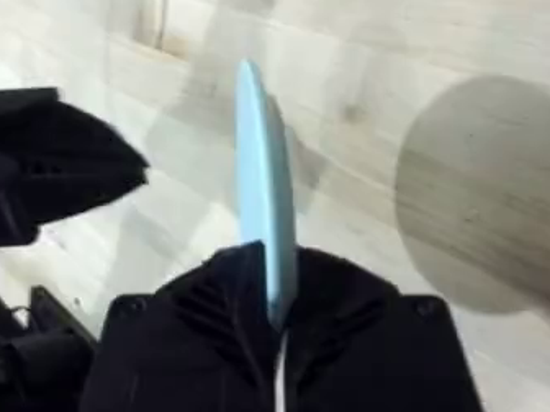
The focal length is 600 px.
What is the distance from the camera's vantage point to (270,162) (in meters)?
0.172

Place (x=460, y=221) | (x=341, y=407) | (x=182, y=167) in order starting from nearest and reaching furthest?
(x=341, y=407)
(x=460, y=221)
(x=182, y=167)

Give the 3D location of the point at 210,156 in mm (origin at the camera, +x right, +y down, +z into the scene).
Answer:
(-48, -37, 446)

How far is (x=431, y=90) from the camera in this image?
317 mm

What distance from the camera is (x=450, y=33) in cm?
30.6

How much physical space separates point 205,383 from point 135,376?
1.5 cm

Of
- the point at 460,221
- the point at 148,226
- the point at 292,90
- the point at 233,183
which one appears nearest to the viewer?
the point at 460,221

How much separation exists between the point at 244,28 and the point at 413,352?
323mm

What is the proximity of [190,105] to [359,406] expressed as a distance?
0.369m

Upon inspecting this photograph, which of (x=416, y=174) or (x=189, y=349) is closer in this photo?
(x=189, y=349)

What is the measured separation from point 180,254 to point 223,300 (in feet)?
1.102

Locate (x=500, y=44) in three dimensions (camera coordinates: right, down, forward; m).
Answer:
(0.108, -0.078, 0.289)

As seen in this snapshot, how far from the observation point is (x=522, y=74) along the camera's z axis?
0.929 ft

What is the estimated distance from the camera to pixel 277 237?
0.538ft

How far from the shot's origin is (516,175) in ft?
0.950

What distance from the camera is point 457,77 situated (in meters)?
0.306

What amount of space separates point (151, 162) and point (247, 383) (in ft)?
1.295

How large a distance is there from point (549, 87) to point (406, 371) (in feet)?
0.659

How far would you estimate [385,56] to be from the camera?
0.335m

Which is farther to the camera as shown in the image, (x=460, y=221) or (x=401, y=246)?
(x=401, y=246)

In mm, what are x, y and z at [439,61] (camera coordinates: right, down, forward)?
(85, -75, 312)

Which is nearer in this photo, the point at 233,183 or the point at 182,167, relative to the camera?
the point at 233,183

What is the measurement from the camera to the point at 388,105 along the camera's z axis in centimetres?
33.6
